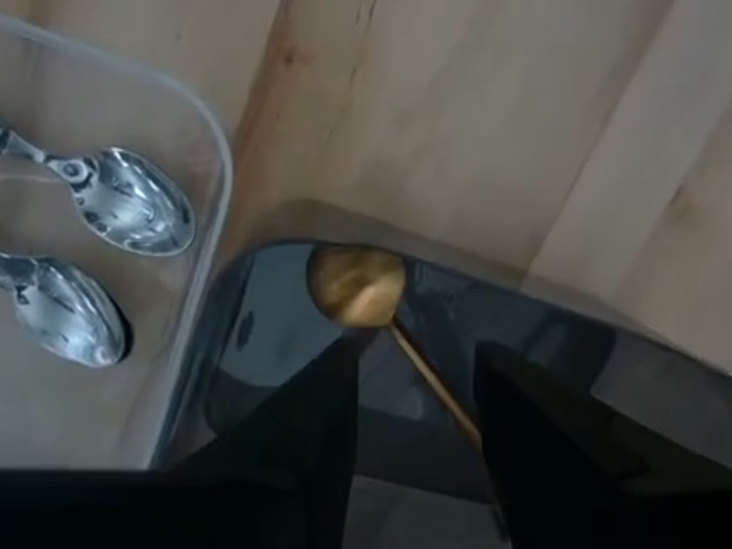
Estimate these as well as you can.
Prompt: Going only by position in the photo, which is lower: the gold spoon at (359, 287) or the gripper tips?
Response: The gripper tips

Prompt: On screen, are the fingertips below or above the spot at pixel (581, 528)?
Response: Above

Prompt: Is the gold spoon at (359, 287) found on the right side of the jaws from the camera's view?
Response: No

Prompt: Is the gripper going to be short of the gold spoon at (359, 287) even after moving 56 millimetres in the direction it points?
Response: Yes

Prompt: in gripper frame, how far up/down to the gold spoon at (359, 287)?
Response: 28 millimetres down

